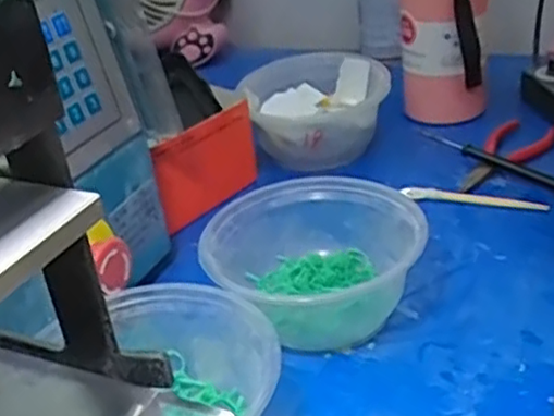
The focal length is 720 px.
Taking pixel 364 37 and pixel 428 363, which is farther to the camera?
pixel 364 37

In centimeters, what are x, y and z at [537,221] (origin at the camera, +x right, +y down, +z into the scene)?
(19.4, 1.0, 53.2)

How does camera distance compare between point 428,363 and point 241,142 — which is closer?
point 428,363

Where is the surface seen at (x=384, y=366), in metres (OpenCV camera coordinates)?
(0.062, 0.091, 0.413)

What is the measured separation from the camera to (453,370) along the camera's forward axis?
401 millimetres

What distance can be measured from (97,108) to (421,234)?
207mm

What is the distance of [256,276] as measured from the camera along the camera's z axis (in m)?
0.476

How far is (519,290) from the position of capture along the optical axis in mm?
462

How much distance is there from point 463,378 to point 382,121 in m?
0.296

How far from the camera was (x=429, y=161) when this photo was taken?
61.3 cm

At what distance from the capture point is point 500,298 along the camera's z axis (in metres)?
0.455

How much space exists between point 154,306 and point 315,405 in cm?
10.5

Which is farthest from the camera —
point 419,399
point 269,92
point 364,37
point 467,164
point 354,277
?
point 364,37

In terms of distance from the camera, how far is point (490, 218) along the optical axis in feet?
1.756

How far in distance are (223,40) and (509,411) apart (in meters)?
0.641

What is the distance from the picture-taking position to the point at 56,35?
406 mm

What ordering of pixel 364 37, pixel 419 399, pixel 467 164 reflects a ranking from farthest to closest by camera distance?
pixel 364 37 > pixel 467 164 > pixel 419 399

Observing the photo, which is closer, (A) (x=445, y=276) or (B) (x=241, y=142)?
(A) (x=445, y=276)

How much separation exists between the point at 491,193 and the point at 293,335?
0.227 m

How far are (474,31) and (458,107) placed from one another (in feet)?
0.233

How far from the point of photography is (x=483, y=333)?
42.2 cm

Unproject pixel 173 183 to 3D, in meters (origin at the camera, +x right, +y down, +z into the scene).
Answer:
(-0.078, -0.019, 0.542)

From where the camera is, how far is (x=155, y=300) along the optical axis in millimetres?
403
